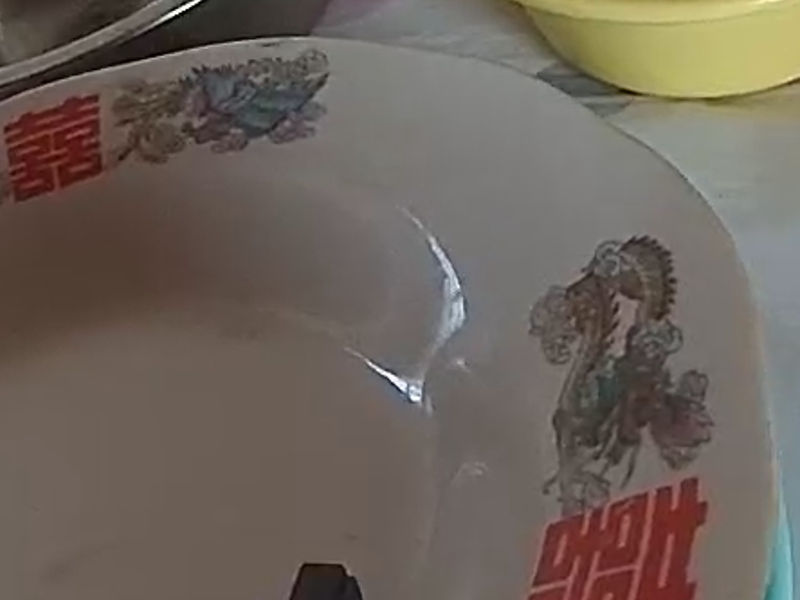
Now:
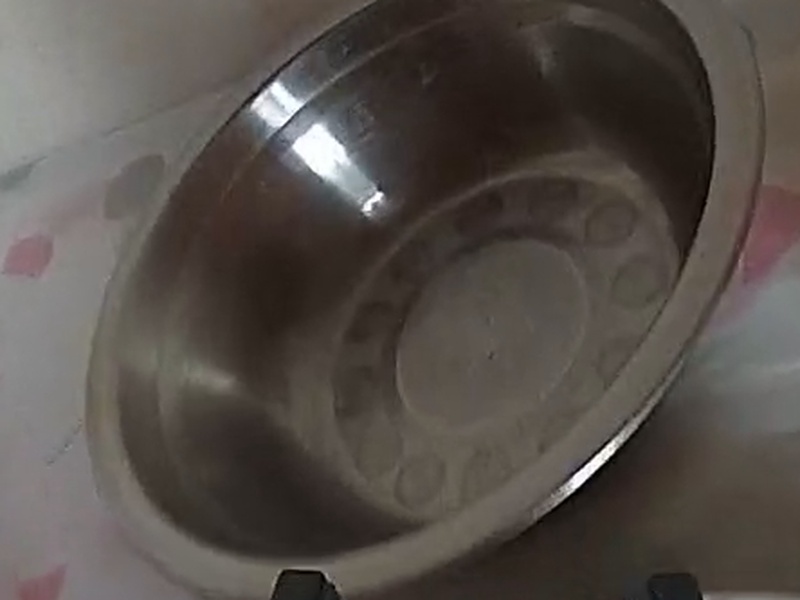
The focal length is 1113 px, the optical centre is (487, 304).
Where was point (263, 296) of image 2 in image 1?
out of view
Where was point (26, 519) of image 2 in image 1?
out of view
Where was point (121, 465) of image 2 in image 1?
out of view
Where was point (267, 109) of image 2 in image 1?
out of view
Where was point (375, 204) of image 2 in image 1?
out of view
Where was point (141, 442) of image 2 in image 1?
out of view
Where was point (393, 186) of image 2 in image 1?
out of view
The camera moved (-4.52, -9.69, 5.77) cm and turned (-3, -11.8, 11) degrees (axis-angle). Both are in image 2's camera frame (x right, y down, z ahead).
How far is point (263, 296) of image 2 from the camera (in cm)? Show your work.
In image 1: out of view, so can't triangulate
Depth by eye ≈ 29.9 cm
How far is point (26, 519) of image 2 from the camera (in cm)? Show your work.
In image 1: out of view, so can't triangulate
Depth by eye ≈ 33.8 cm
